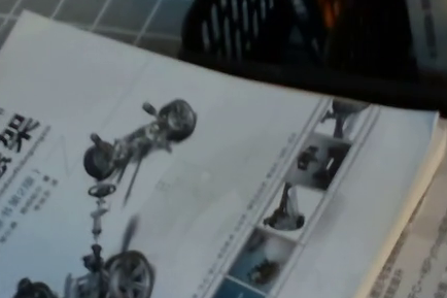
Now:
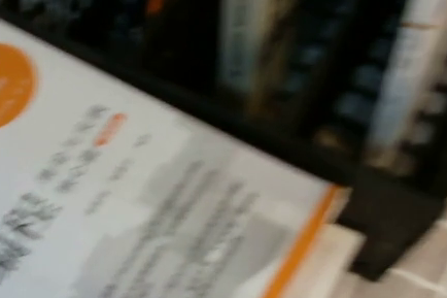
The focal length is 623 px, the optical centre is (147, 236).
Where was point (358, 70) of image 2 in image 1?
out of view
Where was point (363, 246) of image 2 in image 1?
out of view
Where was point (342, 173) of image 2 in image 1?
out of view
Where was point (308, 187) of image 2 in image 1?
out of view
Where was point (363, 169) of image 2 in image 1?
out of view
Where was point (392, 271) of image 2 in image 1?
out of view
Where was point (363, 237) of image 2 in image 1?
out of view
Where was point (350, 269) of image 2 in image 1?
out of view
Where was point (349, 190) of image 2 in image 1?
out of view
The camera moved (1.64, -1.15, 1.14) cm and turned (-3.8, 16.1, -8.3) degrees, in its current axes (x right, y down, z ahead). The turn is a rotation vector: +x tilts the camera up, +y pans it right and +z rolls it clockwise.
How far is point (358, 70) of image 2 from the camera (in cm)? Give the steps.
Same point in image 1: out of view, so can't triangulate
Estimated depth ≈ 38.4 cm
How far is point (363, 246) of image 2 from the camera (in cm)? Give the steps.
Same point in image 1: out of view, so can't triangulate
Estimated depth ≈ 32.5 cm
